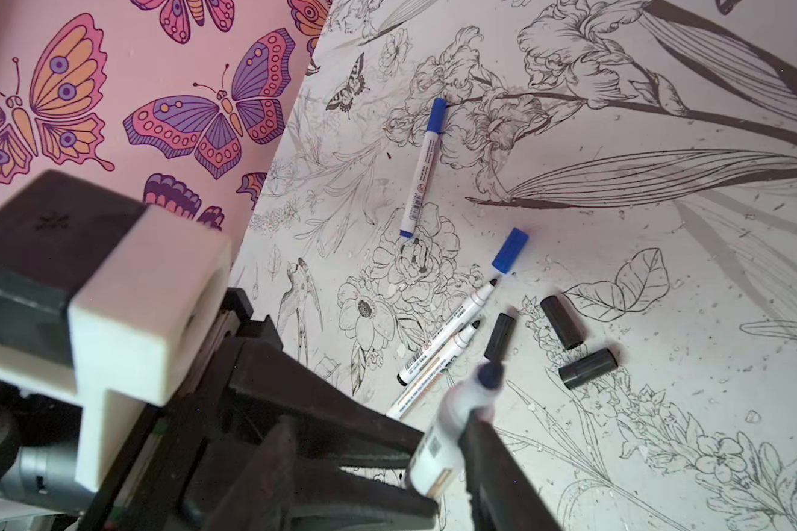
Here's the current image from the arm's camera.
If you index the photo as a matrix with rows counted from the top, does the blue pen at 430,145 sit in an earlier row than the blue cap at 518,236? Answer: Yes.
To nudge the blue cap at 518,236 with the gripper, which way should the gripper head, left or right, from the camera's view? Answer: Right.
